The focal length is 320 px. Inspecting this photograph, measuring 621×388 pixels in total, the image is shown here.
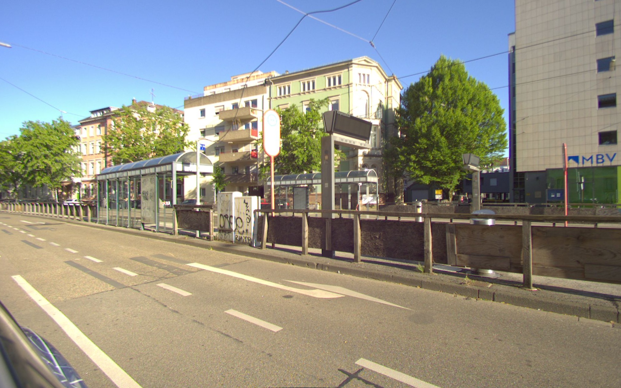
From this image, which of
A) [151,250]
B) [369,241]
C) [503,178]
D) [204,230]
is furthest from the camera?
[503,178]

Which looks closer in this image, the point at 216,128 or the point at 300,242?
the point at 300,242

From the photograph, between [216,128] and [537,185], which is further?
[216,128]

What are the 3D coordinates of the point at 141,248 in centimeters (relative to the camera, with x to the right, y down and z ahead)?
(-484, 159, 950)

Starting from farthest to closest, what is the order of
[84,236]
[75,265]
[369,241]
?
[84,236]
[75,265]
[369,241]

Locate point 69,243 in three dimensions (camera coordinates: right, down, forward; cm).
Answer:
(-790, 164, 1080)

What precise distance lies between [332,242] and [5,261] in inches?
310

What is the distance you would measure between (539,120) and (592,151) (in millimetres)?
5249

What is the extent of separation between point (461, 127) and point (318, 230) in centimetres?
2532

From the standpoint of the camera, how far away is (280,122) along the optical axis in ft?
28.3

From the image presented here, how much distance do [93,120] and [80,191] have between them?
14.2m

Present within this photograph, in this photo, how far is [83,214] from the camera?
18793 millimetres

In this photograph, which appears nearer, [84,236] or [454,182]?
[84,236]

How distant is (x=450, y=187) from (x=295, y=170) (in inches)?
637

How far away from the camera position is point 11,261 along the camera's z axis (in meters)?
7.73

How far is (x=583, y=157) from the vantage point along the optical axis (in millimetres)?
27140

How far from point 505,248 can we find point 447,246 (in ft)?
2.69

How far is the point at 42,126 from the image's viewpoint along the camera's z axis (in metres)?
54.6

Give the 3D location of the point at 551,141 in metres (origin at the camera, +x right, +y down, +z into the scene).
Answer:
(24.27, -4.95, 31.85)

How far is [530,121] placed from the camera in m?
33.0

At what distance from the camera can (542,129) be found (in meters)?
32.3

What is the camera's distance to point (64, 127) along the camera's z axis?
189 ft

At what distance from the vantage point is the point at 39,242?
11316 millimetres
